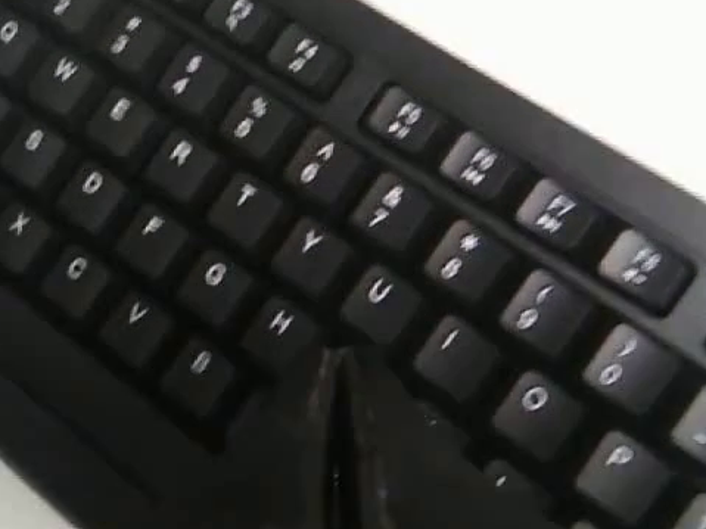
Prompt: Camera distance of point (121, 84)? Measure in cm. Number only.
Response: 17.6

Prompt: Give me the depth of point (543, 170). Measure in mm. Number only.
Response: 157

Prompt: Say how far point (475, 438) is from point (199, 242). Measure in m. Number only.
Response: 0.075

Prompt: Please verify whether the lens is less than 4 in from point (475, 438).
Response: no

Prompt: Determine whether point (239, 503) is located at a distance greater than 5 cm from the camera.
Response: yes

